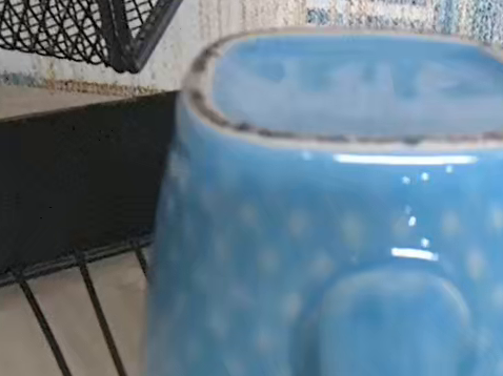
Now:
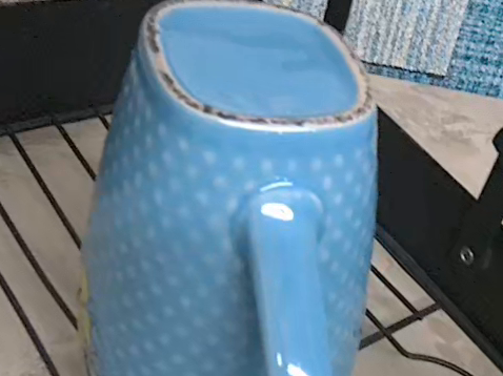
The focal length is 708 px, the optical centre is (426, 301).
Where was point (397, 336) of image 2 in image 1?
out of view
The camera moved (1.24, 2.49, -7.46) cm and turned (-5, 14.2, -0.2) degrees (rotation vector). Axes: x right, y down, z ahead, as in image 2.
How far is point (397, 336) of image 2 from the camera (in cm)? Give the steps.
Same point in image 1: out of view, so can't triangulate
Depth by eye ≈ 27.8 cm
